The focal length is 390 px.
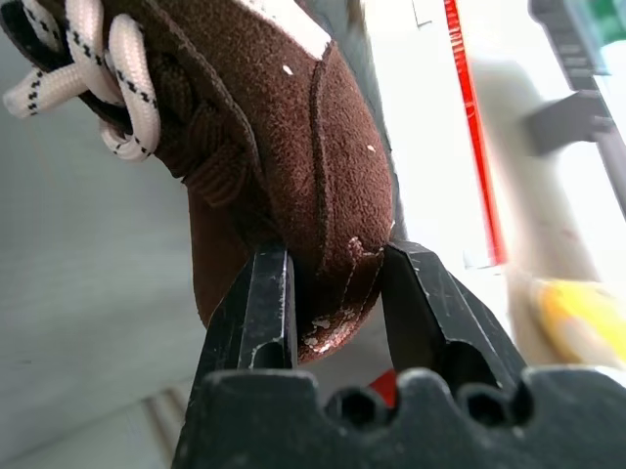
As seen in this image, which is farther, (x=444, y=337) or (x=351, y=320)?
(x=351, y=320)

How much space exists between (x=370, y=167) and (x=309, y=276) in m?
0.029

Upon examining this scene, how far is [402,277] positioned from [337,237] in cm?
1.6

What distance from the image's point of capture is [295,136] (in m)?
0.082

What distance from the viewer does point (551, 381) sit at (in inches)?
2.22

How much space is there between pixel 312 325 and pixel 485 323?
0.140 feet

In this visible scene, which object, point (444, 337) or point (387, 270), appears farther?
point (387, 270)

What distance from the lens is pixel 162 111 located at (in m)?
0.088

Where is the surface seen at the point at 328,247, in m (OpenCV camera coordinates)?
(0.004, 0.003, 0.084)

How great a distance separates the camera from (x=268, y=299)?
7.0 cm

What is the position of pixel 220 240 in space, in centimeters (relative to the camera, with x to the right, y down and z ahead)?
(-2.4, 0.2, 10.6)

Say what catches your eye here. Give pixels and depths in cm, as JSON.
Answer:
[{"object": "shoe", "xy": [264, 147], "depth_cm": 8.1}]

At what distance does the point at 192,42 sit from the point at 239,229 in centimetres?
4.4

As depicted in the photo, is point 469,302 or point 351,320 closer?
point 469,302

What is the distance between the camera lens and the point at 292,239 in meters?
0.085

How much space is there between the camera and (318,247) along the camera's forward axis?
84 millimetres

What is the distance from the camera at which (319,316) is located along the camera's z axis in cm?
9.5

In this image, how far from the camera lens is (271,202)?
84mm
